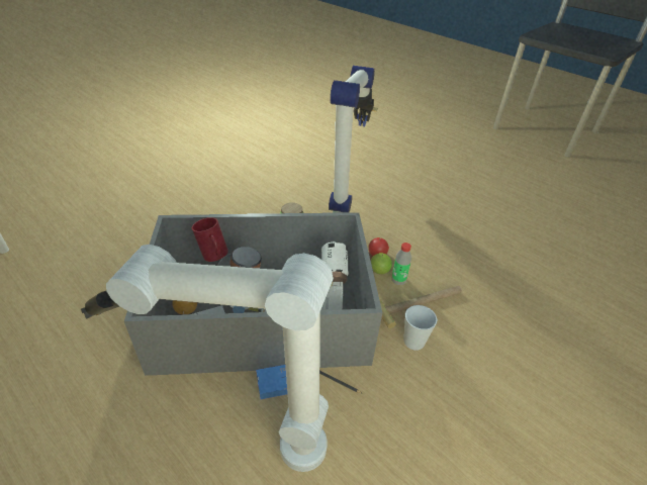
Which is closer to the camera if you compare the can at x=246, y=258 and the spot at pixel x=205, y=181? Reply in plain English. For the can at x=246, y=258 versus the spot at pixel x=205, y=181, closer to the camera is the can at x=246, y=258.
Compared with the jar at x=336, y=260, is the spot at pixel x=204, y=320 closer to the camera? Yes.
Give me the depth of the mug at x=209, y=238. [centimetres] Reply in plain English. As far as I can tell, the mug at x=209, y=238 is 126 cm from the camera.
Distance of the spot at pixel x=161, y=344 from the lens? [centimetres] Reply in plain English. Relative to the camera, the spot at pixel x=161, y=344 sits at a depth of 108 cm.
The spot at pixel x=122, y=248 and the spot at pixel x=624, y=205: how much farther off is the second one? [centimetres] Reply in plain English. The spot at pixel x=624, y=205 is farther from the camera than the spot at pixel x=122, y=248 by 33 cm.
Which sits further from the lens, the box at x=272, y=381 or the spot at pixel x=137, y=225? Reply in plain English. Comparing how far the spot at pixel x=137, y=225 and the box at x=272, y=381 are from the camera, the farther is the spot at pixel x=137, y=225.
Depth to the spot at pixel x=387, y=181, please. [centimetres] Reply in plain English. From the lens, the spot at pixel x=387, y=181 is about 192 cm away.
